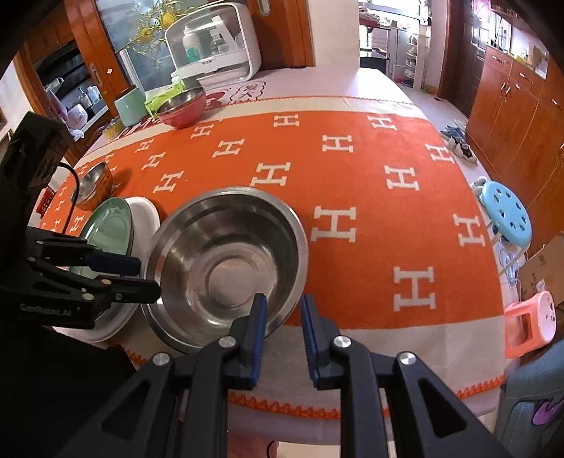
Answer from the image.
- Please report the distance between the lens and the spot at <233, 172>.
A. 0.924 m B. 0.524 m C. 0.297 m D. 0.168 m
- C
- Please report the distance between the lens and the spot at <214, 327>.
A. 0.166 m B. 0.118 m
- A
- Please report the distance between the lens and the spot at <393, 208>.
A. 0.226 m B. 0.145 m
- A
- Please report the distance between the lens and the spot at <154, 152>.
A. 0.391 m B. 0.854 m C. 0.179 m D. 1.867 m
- A
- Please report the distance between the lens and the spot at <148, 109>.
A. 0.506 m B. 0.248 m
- A
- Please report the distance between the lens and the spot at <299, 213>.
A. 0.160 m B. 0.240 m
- B
